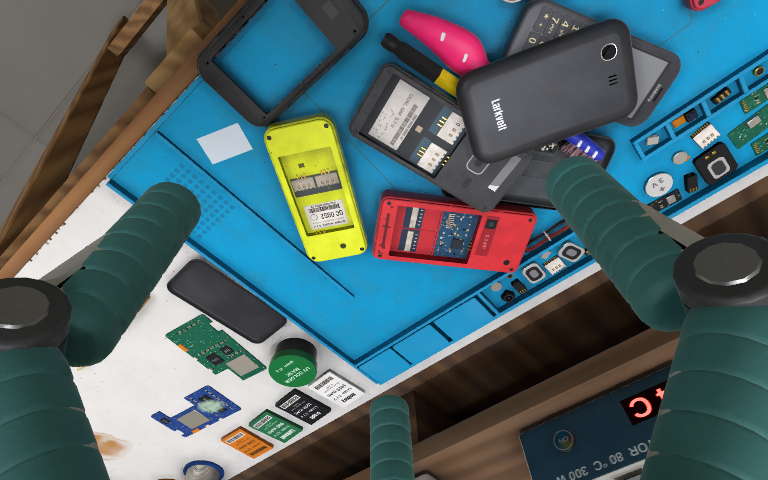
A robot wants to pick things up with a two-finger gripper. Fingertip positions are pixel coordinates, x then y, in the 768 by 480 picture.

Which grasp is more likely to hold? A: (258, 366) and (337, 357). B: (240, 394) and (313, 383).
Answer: A

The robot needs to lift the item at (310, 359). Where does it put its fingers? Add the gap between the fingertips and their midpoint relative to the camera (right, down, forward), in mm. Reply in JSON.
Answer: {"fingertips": [[260, 351], [329, 361]], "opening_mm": 66, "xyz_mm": [-84, 110, 421]}

